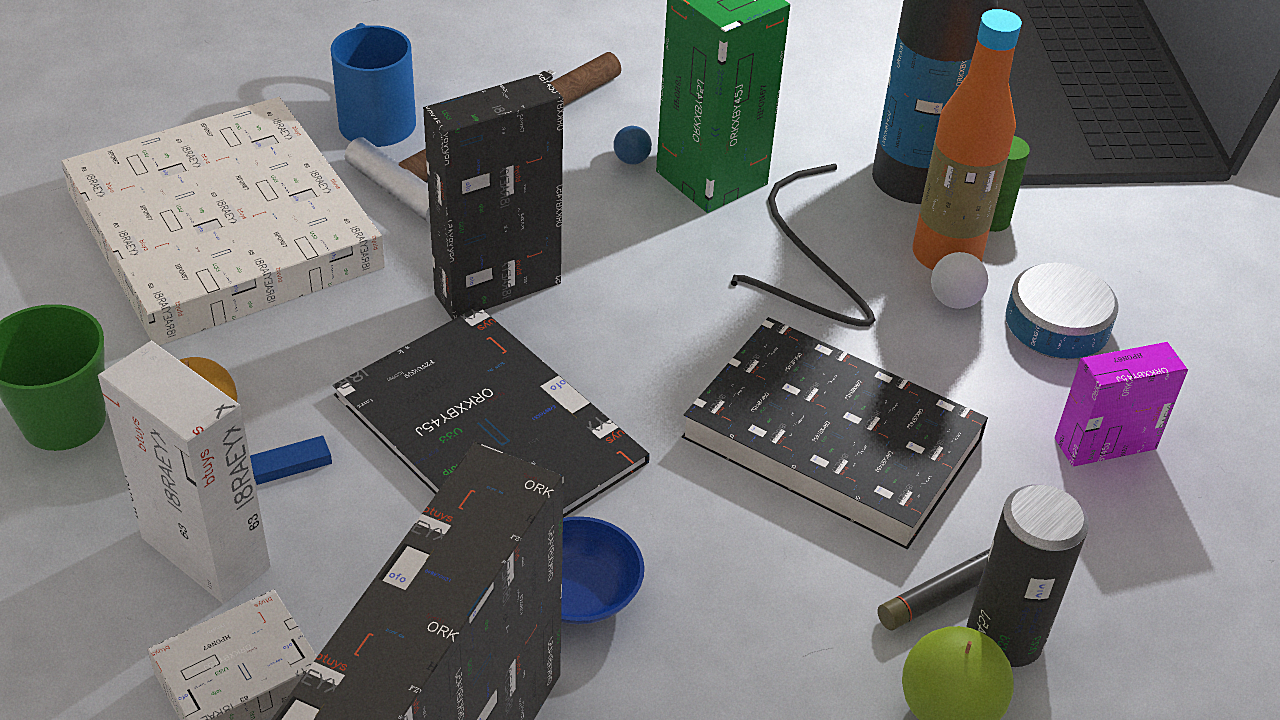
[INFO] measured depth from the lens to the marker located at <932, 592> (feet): 4
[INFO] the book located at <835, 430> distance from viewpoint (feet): 4
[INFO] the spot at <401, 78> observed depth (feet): 5
